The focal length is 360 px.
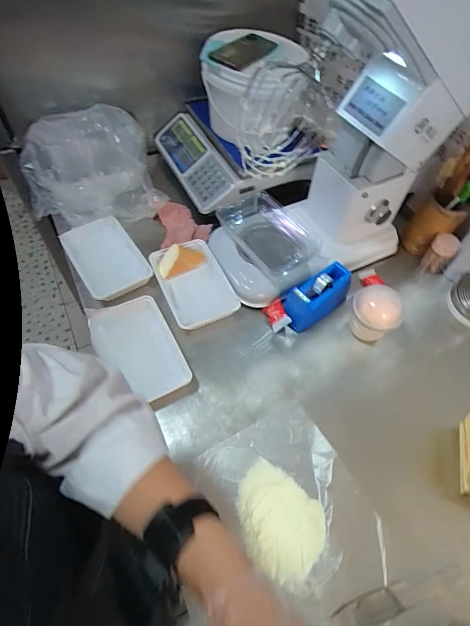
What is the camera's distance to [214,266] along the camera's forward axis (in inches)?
30.13

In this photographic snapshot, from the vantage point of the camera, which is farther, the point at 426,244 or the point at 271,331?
the point at 426,244

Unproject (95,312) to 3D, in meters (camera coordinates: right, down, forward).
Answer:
(-0.257, 0.000, 0.658)

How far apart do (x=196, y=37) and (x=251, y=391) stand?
0.843 meters

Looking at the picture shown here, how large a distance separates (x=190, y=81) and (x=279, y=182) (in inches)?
16.87

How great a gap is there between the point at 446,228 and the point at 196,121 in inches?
25.08

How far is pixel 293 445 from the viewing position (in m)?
0.583

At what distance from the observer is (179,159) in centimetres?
89.8

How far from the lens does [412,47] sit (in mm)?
477

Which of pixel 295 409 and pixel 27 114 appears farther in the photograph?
pixel 27 114

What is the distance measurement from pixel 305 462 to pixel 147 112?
36.99 inches

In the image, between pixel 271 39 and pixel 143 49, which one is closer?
pixel 271 39

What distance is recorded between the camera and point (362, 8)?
1.427ft

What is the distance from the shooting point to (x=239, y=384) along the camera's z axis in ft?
2.122

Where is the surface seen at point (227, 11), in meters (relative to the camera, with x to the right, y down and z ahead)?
(-0.016, -0.688, 0.814)

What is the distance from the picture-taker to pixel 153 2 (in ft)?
2.765

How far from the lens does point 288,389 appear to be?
63.1cm

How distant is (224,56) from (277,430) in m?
0.707

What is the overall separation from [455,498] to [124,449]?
56.3 cm

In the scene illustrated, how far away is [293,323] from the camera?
0.698 m

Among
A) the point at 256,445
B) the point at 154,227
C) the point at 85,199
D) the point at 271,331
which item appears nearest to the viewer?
the point at 256,445

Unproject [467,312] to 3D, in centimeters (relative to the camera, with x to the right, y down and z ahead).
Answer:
(48.3, -0.1, 74.3)

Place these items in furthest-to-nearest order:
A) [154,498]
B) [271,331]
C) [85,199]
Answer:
[85,199] → [271,331] → [154,498]
